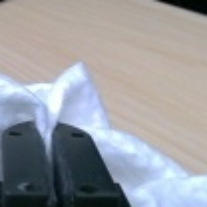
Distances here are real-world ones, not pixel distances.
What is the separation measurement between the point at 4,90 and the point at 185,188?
0.166 ft

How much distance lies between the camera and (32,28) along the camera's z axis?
0.55 meters

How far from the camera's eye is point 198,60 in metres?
0.49

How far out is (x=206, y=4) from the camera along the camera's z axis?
5.685ft

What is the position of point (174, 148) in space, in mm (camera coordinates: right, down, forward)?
(54, 37, 371)

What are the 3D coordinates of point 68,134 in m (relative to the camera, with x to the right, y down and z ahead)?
(-0.008, 0.007, 0.099)

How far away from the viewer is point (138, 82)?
452 millimetres

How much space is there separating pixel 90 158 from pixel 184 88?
1.197ft

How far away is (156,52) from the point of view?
50.0 cm

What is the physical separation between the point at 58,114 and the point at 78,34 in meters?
0.41

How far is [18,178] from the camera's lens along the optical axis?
77 mm

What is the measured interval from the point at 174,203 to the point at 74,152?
2.6 cm

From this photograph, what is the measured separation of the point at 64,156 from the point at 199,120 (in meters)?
0.33

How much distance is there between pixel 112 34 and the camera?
53.6 cm

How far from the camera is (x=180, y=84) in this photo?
1.472 feet

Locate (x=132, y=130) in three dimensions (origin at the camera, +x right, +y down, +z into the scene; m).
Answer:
(0.023, 0.023, 0.387)

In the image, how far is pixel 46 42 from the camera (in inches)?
20.46
